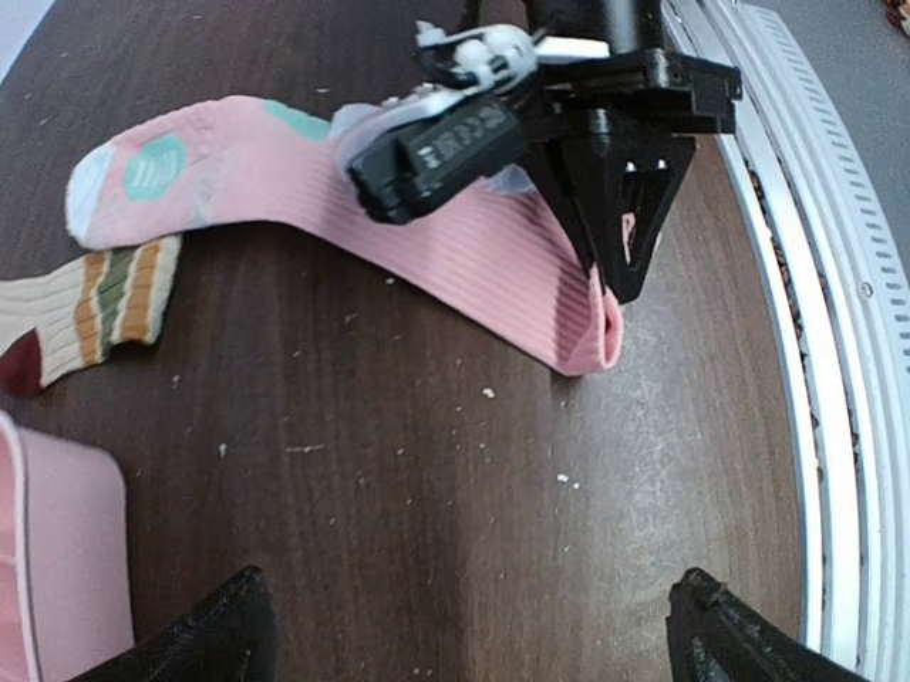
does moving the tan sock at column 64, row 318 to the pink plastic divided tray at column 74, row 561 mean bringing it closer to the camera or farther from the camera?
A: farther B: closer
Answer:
B
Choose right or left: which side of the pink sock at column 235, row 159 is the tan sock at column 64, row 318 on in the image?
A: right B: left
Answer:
B
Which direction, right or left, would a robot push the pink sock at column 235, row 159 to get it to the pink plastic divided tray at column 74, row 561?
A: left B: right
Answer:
A
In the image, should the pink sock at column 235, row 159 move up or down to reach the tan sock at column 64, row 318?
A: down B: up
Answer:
A
